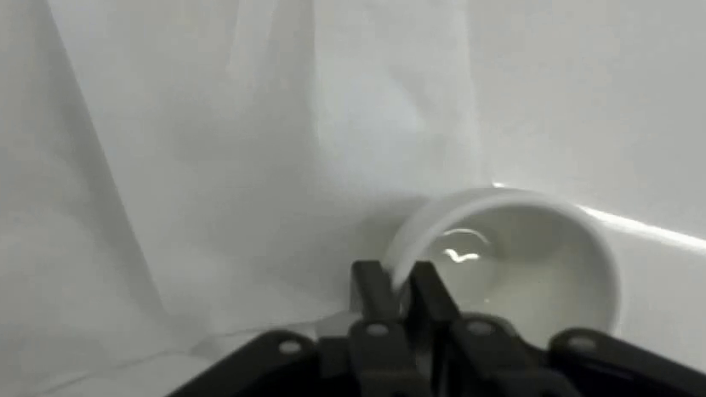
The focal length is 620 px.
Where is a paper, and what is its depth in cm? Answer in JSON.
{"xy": [263, 31], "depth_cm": 18.4}
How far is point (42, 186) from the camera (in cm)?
20.0
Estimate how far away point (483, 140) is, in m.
0.20
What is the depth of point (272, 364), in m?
0.11
